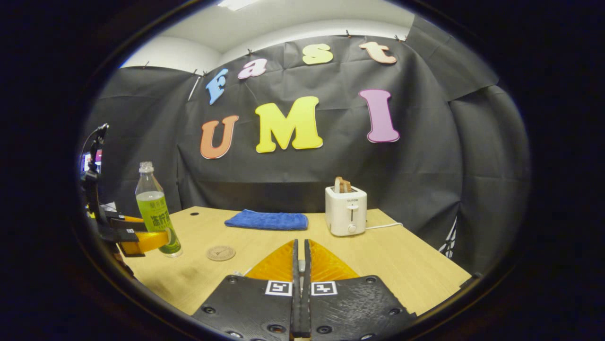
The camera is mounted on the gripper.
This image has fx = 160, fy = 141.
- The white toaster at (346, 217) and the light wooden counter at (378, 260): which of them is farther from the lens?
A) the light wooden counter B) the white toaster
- B
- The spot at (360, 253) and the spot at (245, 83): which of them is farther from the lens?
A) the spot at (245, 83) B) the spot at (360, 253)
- A
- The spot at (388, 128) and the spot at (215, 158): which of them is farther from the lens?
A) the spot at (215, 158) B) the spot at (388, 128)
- A
